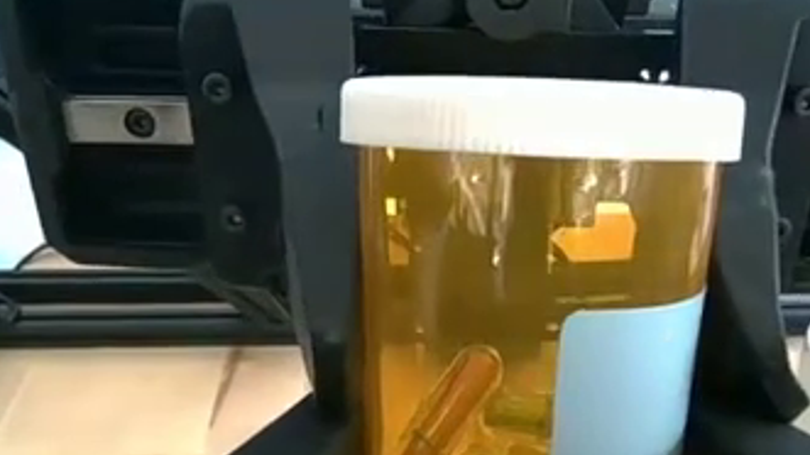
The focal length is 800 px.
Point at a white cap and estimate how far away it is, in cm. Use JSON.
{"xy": [419, 113], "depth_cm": 8.0}
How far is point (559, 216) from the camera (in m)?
0.080
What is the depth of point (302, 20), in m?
0.125
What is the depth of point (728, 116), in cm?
8.4
